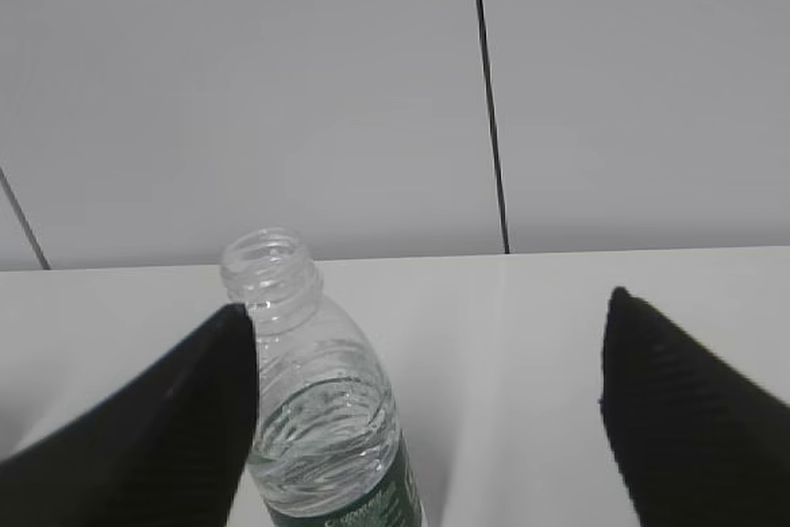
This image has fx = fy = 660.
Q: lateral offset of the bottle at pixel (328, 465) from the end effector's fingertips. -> Left by 3.5cm
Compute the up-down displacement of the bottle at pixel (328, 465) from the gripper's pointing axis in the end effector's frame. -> Down by 11.5cm
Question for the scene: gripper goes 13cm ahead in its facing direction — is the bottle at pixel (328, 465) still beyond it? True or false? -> False
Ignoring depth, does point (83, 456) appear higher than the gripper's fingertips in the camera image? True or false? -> False
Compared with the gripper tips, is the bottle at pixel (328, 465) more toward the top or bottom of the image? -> Bottom
